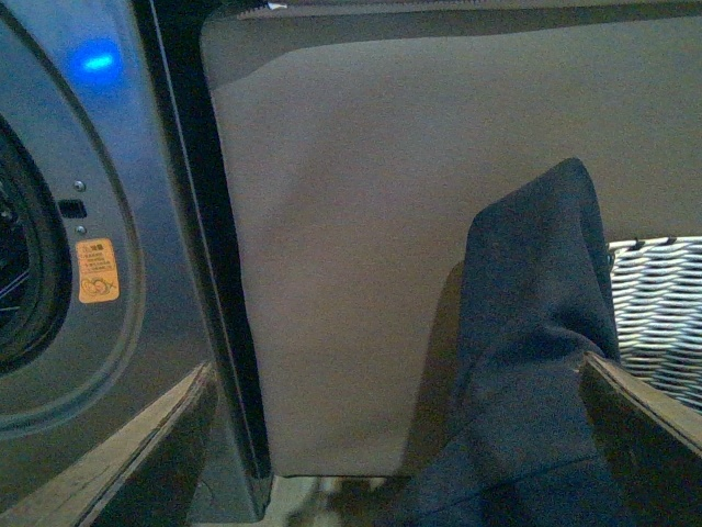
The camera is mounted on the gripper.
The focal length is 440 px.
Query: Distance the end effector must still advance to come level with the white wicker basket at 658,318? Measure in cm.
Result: 25.0
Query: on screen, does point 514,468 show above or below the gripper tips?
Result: below
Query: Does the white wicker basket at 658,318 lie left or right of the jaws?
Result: right
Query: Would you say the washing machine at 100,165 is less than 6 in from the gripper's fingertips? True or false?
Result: false
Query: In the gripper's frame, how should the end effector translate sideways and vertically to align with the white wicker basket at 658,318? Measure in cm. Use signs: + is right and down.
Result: 27.7, 17.2
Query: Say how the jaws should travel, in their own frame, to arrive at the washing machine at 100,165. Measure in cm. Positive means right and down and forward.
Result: -20.1, 2.8, 25.1
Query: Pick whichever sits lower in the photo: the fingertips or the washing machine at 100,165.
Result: the fingertips
